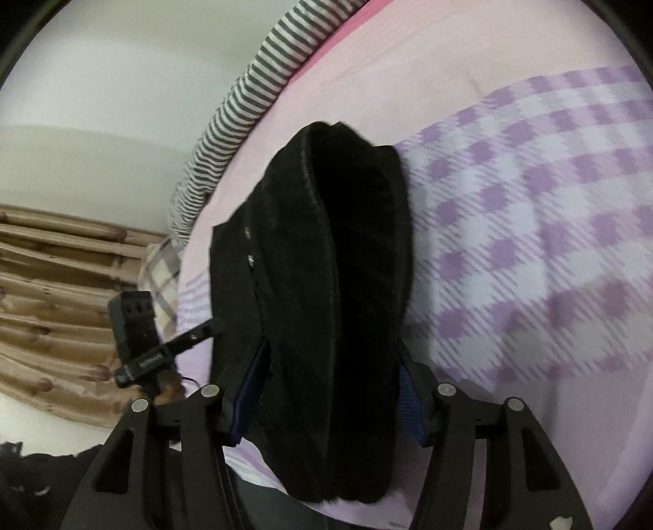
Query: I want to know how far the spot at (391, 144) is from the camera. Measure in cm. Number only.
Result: 13.5
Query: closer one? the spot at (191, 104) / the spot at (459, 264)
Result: spot at (459, 264)
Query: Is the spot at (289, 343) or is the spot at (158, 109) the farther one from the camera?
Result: spot at (158, 109)
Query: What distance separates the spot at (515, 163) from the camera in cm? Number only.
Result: 7.5
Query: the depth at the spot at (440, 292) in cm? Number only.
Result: 9.8
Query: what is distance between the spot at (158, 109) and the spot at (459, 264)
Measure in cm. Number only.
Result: 76.7
